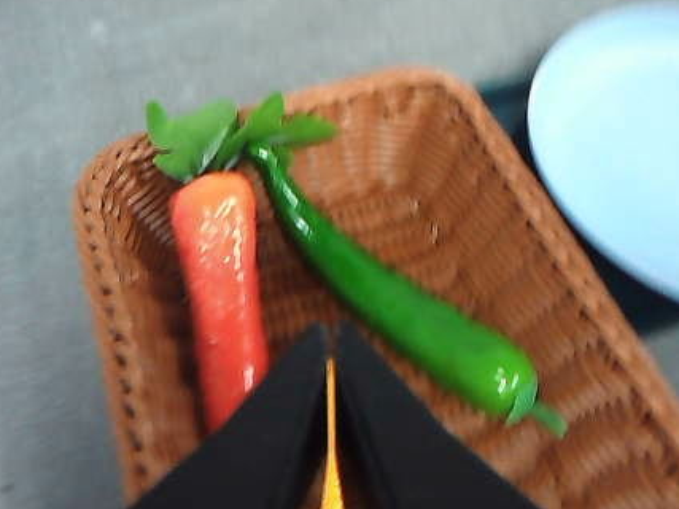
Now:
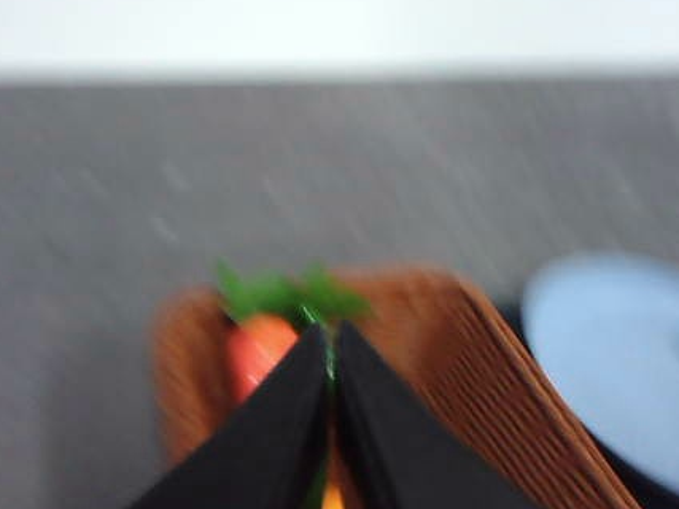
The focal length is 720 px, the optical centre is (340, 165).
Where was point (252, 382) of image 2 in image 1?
[203, 255]
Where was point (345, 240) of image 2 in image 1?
[319, 19]
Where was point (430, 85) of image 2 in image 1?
out of view
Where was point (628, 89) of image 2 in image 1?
out of view
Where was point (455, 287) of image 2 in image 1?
[446, 93]
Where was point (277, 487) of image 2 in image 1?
on the gripper
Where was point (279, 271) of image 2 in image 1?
[241, 71]
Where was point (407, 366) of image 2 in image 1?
[395, 182]
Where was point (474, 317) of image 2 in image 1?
[469, 131]
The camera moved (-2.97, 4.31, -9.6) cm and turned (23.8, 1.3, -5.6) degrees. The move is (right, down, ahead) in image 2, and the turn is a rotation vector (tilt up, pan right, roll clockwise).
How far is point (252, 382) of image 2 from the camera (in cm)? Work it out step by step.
Match in image 1: (203, 255)
Lens distortion: small
With the camera's turn undone = (203, 255) rotated by (-23.8, -1.3, 5.6) degrees = (138, 579)
Disparity in y = 579 - 382 = 197 px
Pixels from centre = 579 - 165 = 414 px
Depth = (focal length * move down - pixels from centre * move ahead) / disparity = (720 * 4.31 - 414 * (-9.6)) / 197 = (3103.2 - (-3974.4)) / 197 = 7077.6 / 197 = 35.9 cm
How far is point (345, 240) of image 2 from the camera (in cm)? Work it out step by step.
Match in image 1: (319, 19)
Lens distortion: small
With the camera's turn undone = (319, 19) rotated by (-23.8, -1.3, 5.6) degrees = (302, 320)
Disparity in y = 320 - 240 = 80 px
Pixels from centre = 320 - 165 = 155 px
Depth = (focal length * move down - pixels from centre * move ahead) / disparity = (720 * 4.31 - 155 * (-9.6)) / 80 = (3103.2 - (-1488)) / 80 = 4591.2 / 80 = 57.4 cm
